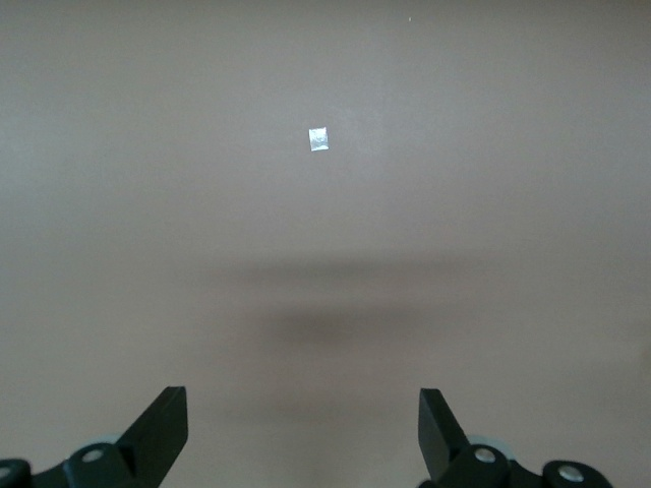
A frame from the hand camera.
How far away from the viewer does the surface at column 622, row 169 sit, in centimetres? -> 53.3
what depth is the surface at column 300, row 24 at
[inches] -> 20.4
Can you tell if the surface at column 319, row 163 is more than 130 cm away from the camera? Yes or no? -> no
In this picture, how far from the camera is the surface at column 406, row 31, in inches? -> 20.3
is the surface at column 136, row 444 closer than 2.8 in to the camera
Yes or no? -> no
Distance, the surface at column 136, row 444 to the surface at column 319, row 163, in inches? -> 18.5
